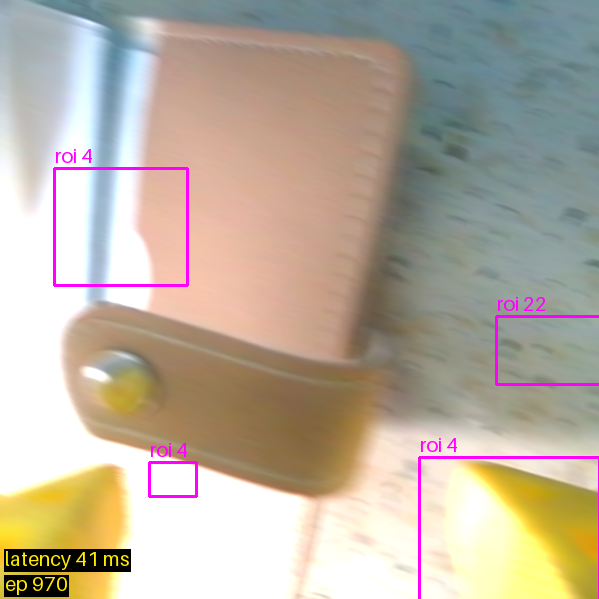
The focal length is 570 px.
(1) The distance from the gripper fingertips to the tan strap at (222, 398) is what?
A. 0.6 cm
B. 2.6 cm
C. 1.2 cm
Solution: B
